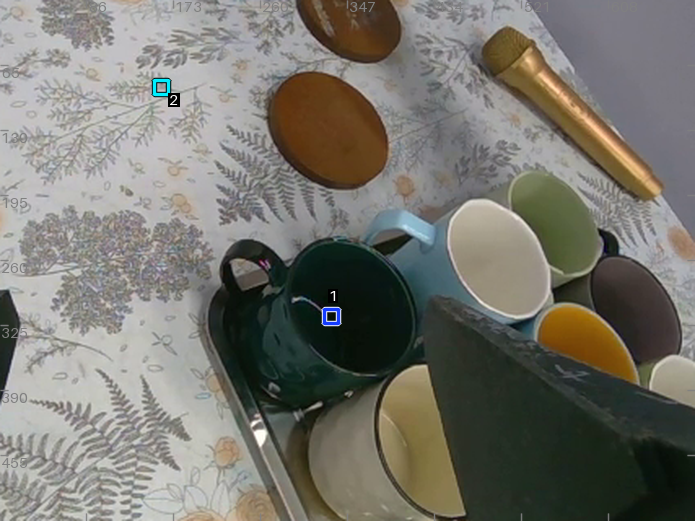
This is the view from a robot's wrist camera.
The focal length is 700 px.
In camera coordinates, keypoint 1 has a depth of 49.2 centimetres.
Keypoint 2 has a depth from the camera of 52.1 centimetres.
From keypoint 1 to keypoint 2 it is 21.8 centimetres.
